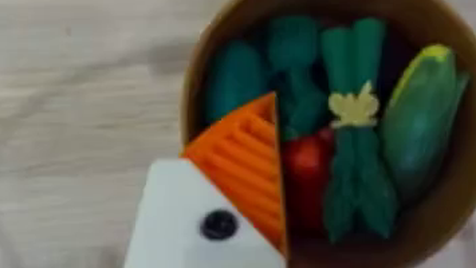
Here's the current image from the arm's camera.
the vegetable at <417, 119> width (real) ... 3.0 centimetres
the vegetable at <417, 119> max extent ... 6.9 centimetres
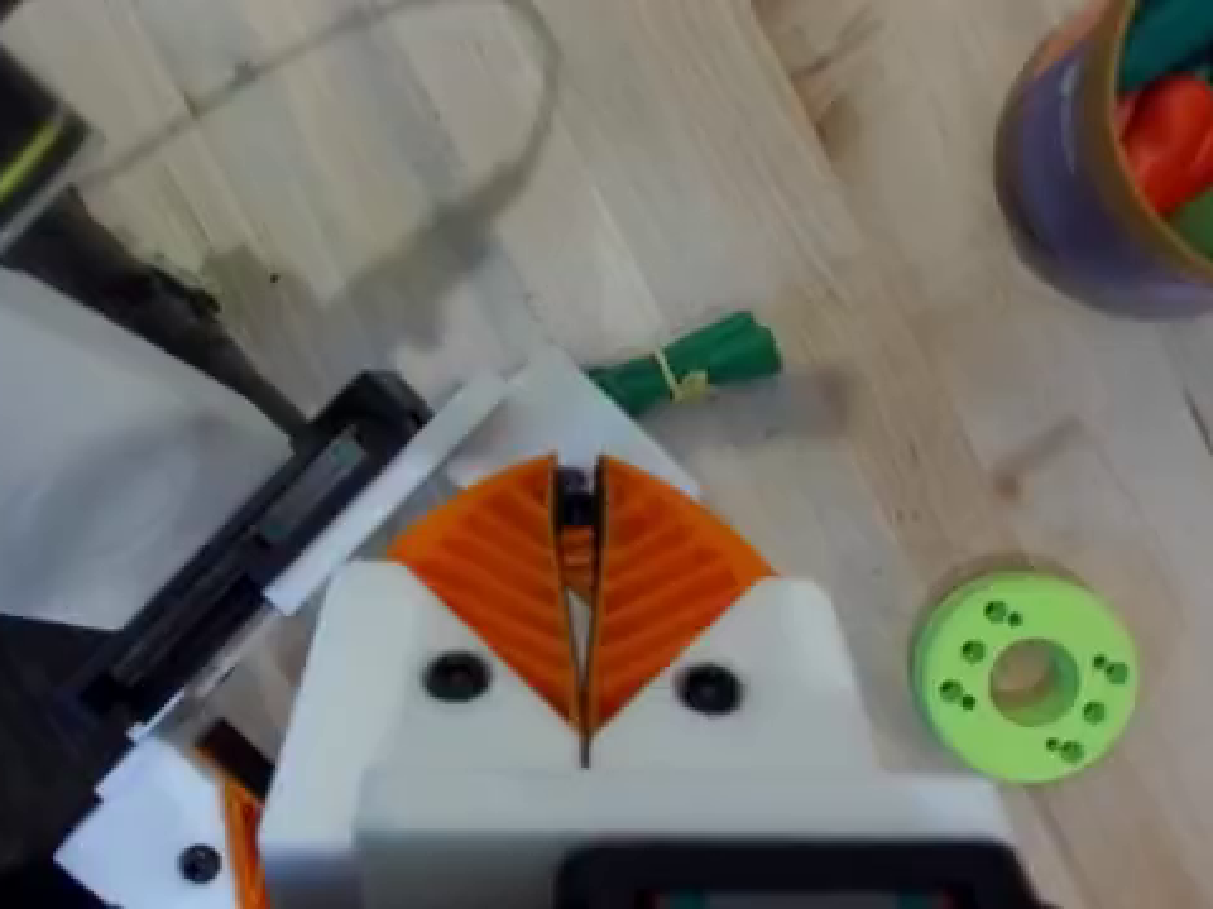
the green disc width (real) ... 9.2 centimetres
